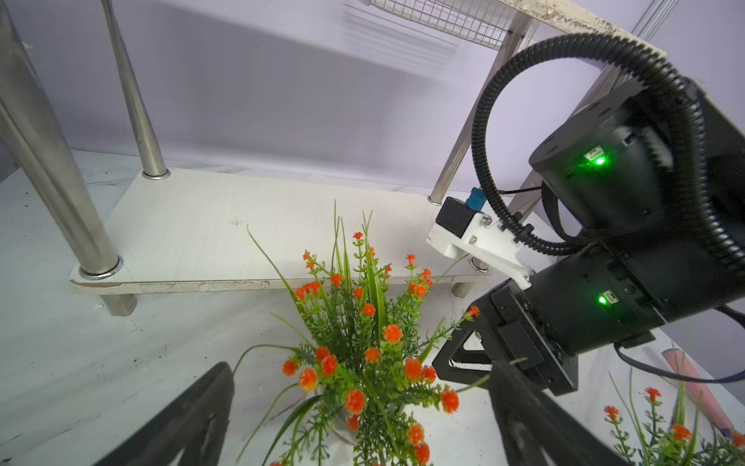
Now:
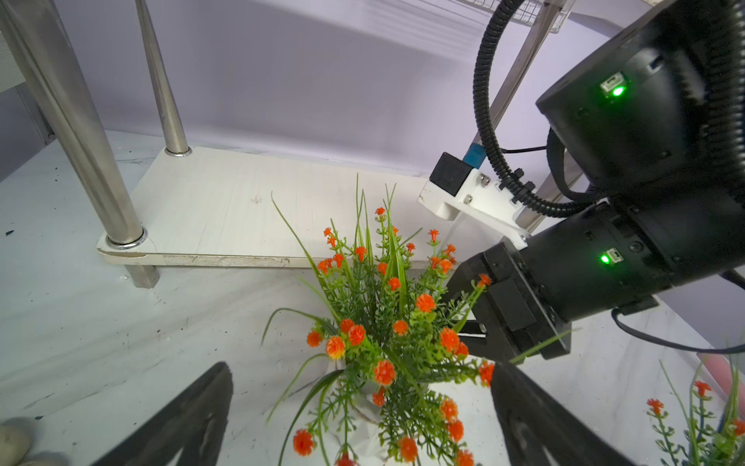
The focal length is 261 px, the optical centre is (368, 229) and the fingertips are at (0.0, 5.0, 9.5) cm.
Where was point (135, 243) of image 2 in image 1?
[110, 272]
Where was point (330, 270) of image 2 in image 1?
[307, 296]
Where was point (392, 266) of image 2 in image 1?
[369, 290]
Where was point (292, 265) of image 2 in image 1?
[272, 286]
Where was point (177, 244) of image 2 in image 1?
[154, 272]
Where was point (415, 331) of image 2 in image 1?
[385, 358]
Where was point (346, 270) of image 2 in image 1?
[322, 297]
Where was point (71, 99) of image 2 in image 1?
[42, 138]
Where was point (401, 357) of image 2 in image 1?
[373, 383]
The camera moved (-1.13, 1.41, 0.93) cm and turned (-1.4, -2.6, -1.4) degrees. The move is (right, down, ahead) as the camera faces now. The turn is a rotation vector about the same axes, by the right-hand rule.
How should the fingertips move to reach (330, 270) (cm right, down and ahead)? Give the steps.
Same point in image 1: (307, 296)
Lens distortion: small
Corrected for the turn = (307, 296) rotated by (1.4, 2.6, 1.4) degrees = (318, 287)
Parallax in y = 287 - 270 = 17 px
Pixels from centre = 287 - 229 = 58 px
Depth = (focal length * move down - pixels from centre * move ahead) / parallax = (261 * 1.41 - 58 * 0.93) / 17 = (368.01 - 53.94) / 17 = 314.07 / 17 = 18.5 cm
Right of the camera ≈ -2.7 cm
Down from the camera ≈ 2.7 cm
From the fingertips = (right, down, depth) - fingertips = (-2.7, 2.7, 18.5) - (0.0, 5.0, 9.5) = (-2.7, -2.3, 9.0) cm
Between the fingers? no
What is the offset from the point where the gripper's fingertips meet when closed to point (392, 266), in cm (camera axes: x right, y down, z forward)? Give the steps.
Same point in image 1: (369, 290)
Lens distortion: small, but non-square pixels can throw off triangulation
Estimated depth ≈ 18.3 cm
Right of the camera ≈ 1.7 cm
Down from the camera ≈ 2.4 cm
From the fingertips = (right, down, depth) - fingertips = (1.7, 2.4, 18.3) - (0.0, 5.0, 9.5) = (1.7, -2.6, 8.8) cm
Between the fingers? no
